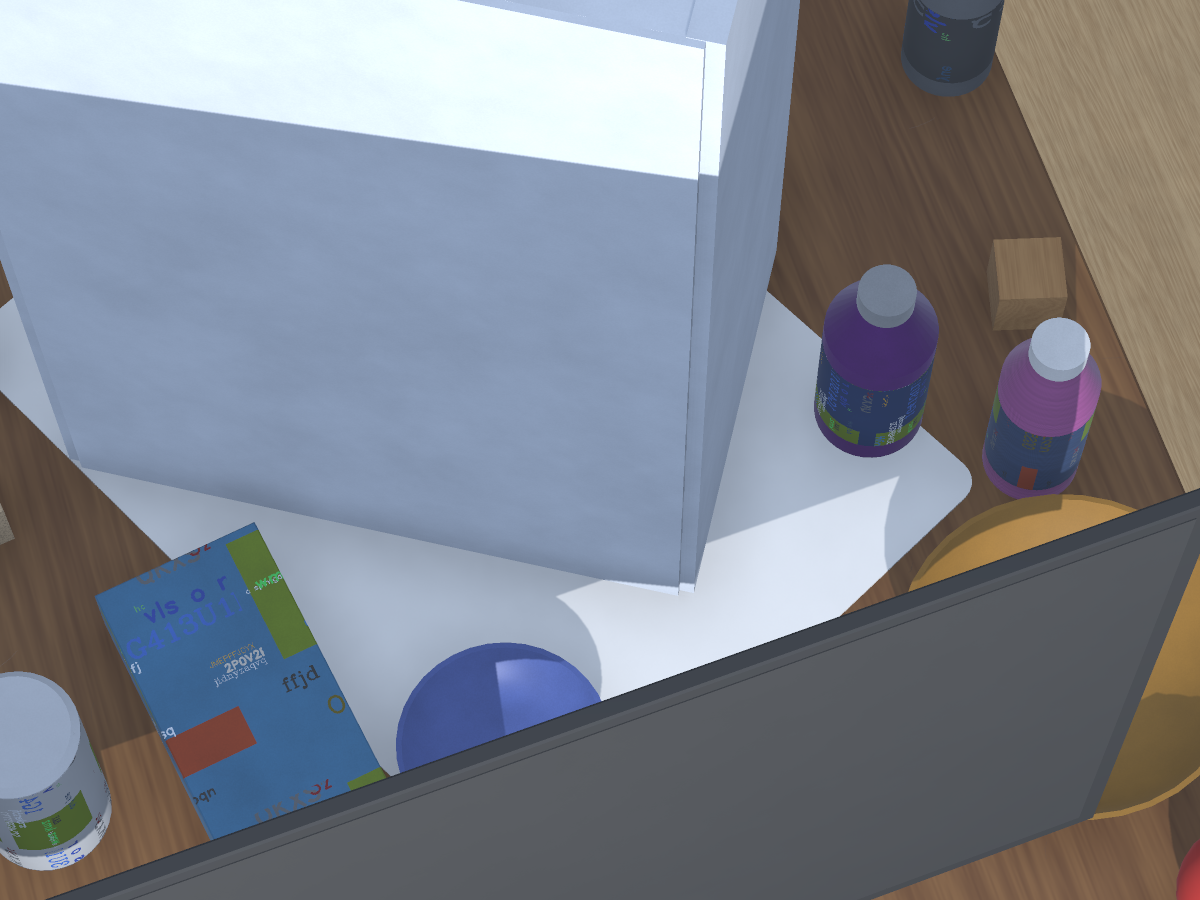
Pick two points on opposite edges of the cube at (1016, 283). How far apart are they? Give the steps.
Physical span: about 4.2 cm
Edge pixels: (988, 285), (1065, 280)
Span in pixels = sqrt((1065 - 988)^2 + (285 - 280)^2) = 77 px
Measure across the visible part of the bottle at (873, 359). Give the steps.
Physical span: about 5.8 cm
Edge pixels: (820, 352), (931, 368)
Span in pixels = sqrt((931 - 820)^2 + (368 - 352)^2) = 112 px
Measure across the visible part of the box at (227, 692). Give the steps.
Physical span: about 9.3 cm
Edge pixels: (156, 727), (319, 648)
Span in pixels = sqrt((319 - 156)^2 + (727 - 648)^2) = 181 px
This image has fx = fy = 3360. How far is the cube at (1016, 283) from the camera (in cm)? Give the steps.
Distance from the camera = focal length * physical span / span in pixels = 3360 * 4.2 / 77 = 183.3 cm
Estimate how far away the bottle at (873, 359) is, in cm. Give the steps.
Distance from the camera = focal length * physical span / span in pixels = 3360 * 5.8 / 112 = 174.0 cm
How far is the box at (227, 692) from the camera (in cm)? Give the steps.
Distance from the camera = focal length * physical span / span in pixels = 3360 * 9.3 / 181 = 172.6 cm
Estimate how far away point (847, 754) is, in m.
1.38
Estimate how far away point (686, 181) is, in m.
1.39
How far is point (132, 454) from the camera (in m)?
1.80
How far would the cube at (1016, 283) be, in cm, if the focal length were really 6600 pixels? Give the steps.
Distance from the camera = focal length * physical span / span in pixels = 6600 * 4.2 / 77 = 360.0 cm
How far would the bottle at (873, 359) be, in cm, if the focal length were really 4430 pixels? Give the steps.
Distance from the camera = focal length * physical span / span in pixels = 4430 * 5.8 / 112 = 229.4 cm
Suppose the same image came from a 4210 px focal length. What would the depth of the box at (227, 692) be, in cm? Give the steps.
Distance from the camera = focal length * physical span / span in pixels = 4210 * 9.3 / 181 = 216.3 cm
